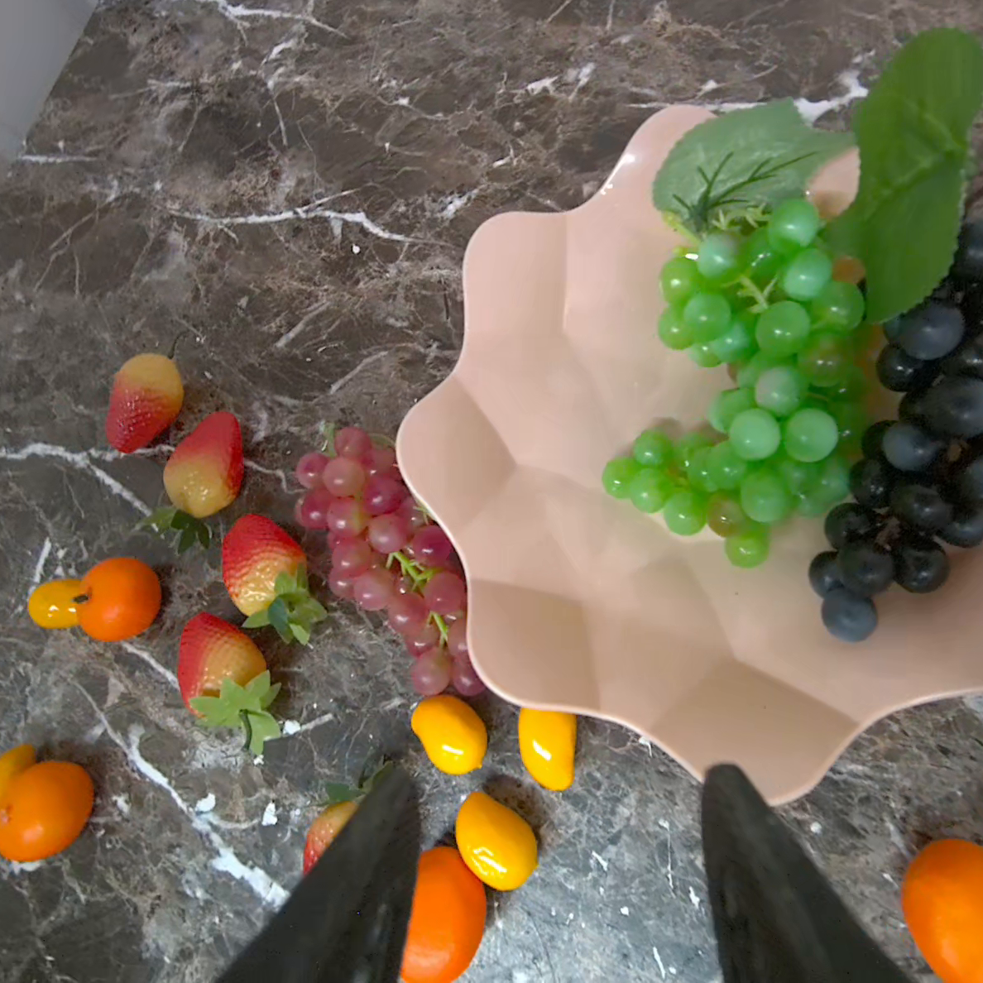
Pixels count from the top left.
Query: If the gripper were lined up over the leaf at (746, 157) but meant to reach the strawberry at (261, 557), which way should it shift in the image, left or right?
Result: left
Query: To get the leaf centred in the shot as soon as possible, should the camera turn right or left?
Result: right
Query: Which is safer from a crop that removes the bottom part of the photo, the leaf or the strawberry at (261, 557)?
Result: the leaf
